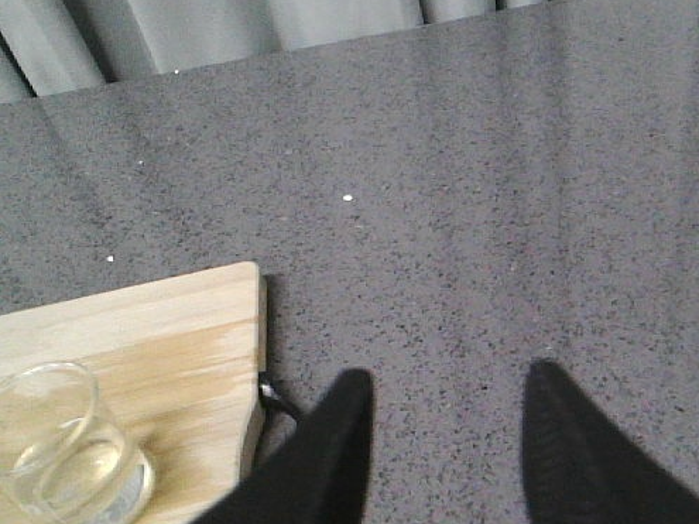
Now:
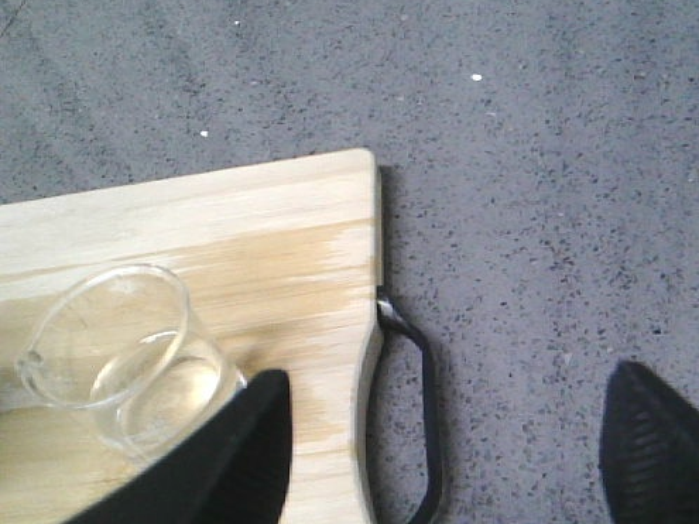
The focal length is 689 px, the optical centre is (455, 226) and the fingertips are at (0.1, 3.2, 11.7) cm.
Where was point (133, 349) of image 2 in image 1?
[50, 434]
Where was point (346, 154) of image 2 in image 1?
[235, 267]
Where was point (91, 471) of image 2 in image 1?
out of view
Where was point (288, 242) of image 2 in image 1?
[183, 343]
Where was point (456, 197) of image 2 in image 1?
[329, 295]
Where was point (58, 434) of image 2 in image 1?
out of view
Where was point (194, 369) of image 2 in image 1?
[100, 450]
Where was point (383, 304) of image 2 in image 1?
[264, 387]
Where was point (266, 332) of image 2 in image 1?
[163, 418]
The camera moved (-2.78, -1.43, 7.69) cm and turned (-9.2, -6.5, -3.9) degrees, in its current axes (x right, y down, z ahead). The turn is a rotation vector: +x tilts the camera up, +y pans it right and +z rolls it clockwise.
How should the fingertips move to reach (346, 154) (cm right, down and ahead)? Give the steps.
In image 1: (235, 267)
Lens distortion: small
With the camera's turn undone = (235, 267) rotated by (9.2, 6.5, 3.9) degrees = (319, 144)
Shift in x = 319 - 346 = -27 px
Pixels from centre = 319 - 455 = -136 px
Depth = (focal length × move right - pixels from centre × move ahead) / shift = (689 × (-2.78) - (-136) × 7.69) / (-27) = (-1915.42 - (-1045.84)) / (-27) = -869.58 / (-27) = 32.2 cm
Right of the camera = (x - centre x) × depth / focal length = (346 - 455) × 32.2 / 689 = -5.1 cm
Down from the camera = (y - centre y) × depth / focal length = (154 - 226) × 32.2 / 689 = -3.4 cm
From the fingertips = (right, down, depth) - fingertips = (-5.1, -3.4, 32.2) - (0.1, 3.2, 11.7) = (-5.2, -6.6, 20.5) cm
Between the fingers? no
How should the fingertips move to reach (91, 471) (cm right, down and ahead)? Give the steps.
In image 1: out of view, so can't triangulate
Estimated depth ≈ 23.9 cm
Right of the camera ≈ -12.5 cm
Down from the camera ≈ 8.4 cm
From the fingertips = (right, down, depth) - fingertips = (-12.5, 8.4, 23.9) - (0.1, 3.2, 11.7) = (-12.6, 5.2, 12.2) cm
Between the fingers? no
